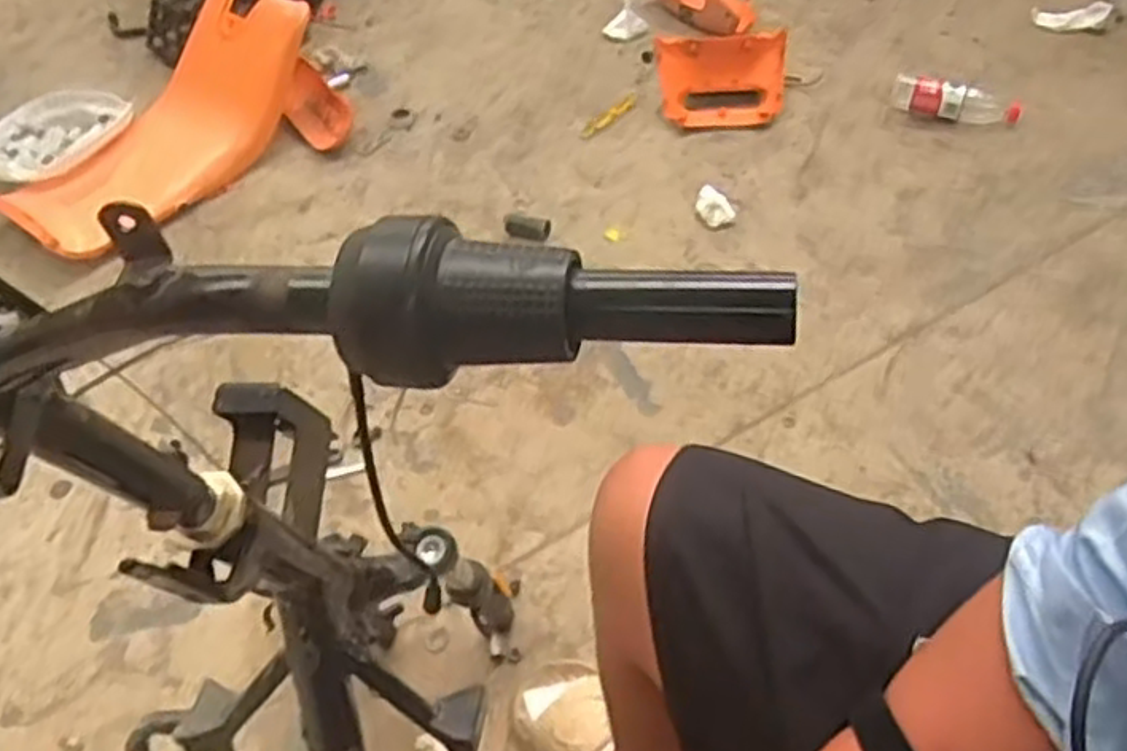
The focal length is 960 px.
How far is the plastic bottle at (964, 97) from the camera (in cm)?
175.1
